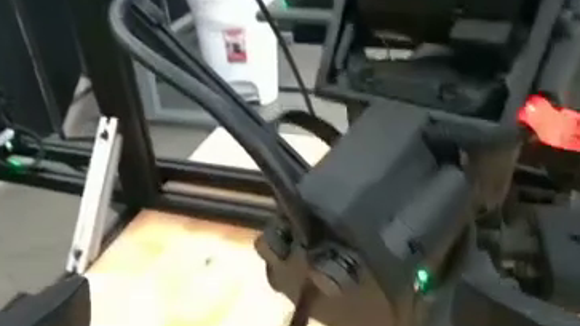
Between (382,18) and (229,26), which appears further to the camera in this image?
(229,26)

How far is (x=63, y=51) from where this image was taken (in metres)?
2.418

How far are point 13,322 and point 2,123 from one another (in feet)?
2.037

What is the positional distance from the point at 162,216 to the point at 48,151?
0.214 metres

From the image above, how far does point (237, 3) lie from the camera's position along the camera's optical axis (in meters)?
2.318

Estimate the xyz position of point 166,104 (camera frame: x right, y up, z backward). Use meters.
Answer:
(-0.642, 0.300, -2.650)

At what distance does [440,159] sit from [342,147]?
37 millimetres

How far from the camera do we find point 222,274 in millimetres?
452

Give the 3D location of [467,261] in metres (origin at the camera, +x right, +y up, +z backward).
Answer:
(0.077, -0.043, -0.233)

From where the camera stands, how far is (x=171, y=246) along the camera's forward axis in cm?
48.8

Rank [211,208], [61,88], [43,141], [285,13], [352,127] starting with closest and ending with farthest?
[352,127] → [211,208] → [43,141] → [285,13] → [61,88]

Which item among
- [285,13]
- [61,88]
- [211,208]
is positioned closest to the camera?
[211,208]

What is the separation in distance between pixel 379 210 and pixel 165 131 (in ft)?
7.586

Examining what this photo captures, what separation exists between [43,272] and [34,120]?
977 millimetres

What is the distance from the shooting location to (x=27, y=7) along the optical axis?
7.205 feet

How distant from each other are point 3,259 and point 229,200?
1597 mm

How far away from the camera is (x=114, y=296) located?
0.435 metres

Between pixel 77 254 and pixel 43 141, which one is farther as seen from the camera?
pixel 43 141

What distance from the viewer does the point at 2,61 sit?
2.162 meters

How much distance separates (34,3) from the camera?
2.218 m

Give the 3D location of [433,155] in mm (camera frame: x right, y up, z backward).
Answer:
(50, 2, -192)

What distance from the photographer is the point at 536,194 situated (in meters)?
0.393

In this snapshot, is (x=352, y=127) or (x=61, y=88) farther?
(x=61, y=88)
